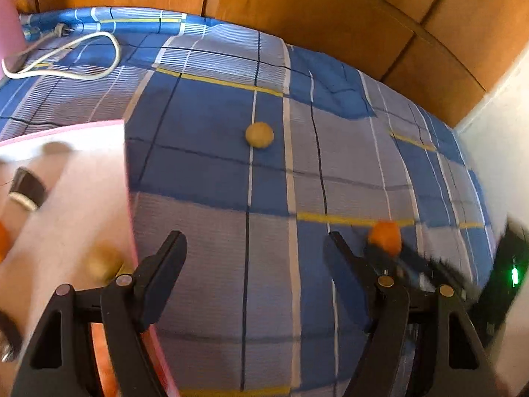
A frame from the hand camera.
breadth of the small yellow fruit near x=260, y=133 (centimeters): 2.8
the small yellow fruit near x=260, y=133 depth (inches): 8.7
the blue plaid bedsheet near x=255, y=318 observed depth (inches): 5.7
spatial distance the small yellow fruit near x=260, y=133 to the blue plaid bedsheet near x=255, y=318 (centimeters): 16.4
